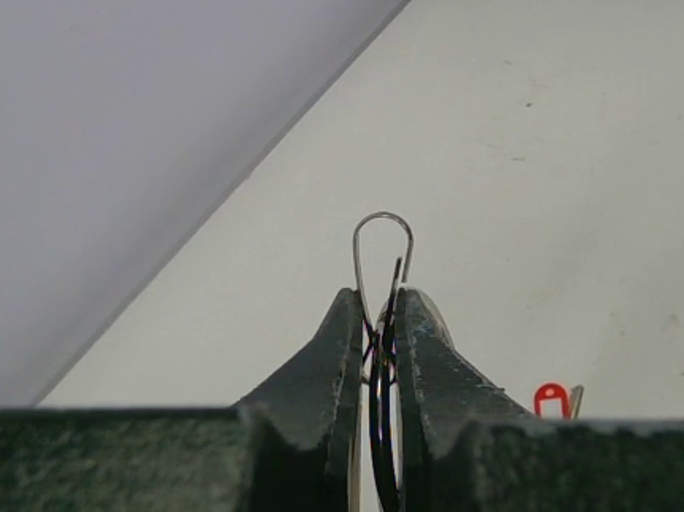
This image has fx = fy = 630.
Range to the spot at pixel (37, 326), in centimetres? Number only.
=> 63.0
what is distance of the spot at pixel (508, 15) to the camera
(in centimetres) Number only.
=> 70.1
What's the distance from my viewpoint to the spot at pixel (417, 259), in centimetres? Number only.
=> 53.3
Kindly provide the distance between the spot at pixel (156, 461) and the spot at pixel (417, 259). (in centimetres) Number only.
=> 50.4
